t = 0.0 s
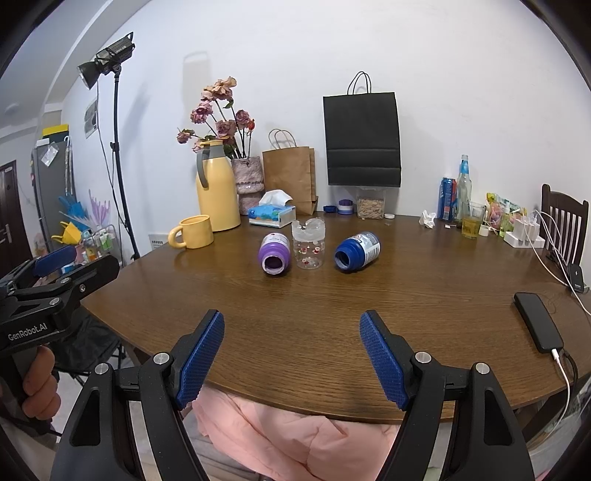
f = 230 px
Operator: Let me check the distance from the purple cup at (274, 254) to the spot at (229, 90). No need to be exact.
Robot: approx. 56 cm
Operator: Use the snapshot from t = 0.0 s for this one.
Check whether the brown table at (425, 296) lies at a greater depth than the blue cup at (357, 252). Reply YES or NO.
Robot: NO
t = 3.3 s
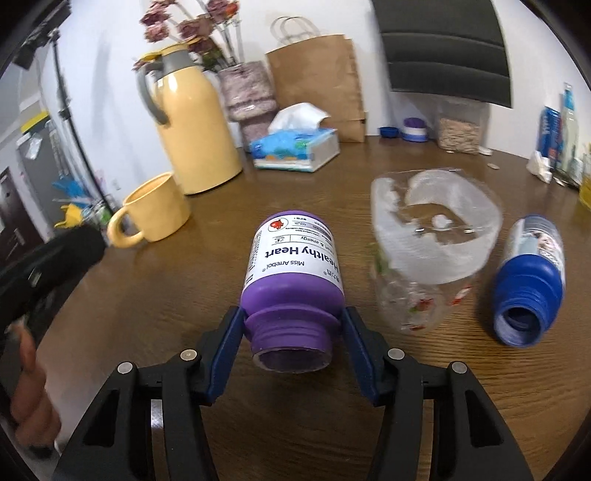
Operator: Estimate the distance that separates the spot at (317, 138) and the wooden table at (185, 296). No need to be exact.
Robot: approx. 30 cm
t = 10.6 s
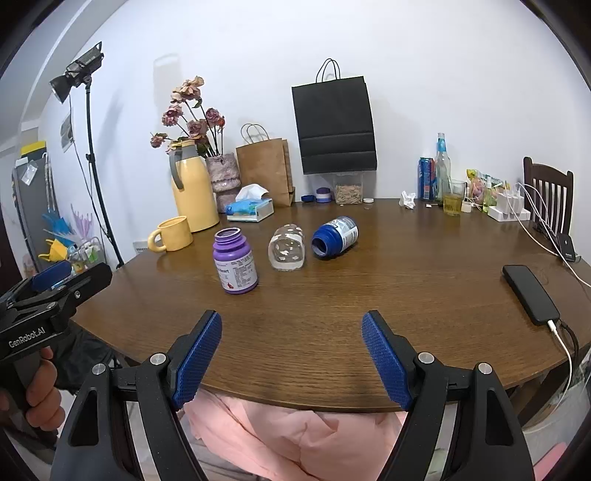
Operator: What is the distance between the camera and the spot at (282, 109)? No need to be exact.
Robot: approx. 76 cm
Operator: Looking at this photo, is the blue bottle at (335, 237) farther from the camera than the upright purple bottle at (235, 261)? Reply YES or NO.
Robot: YES
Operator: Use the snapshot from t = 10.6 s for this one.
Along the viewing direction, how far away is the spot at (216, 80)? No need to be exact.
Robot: approx. 74 cm
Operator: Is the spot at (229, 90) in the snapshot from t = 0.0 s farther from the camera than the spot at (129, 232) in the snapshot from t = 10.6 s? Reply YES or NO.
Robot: NO
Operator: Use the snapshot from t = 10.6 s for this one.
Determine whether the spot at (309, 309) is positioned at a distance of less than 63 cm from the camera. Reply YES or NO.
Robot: YES
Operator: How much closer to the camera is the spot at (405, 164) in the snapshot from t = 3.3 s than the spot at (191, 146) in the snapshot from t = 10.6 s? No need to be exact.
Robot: 31 cm
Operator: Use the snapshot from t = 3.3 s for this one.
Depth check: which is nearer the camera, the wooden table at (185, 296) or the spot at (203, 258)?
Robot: the wooden table at (185, 296)
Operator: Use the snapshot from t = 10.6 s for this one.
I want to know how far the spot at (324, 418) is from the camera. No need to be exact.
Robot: approx. 15 cm
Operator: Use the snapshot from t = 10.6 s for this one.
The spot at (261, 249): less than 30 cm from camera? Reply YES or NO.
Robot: NO
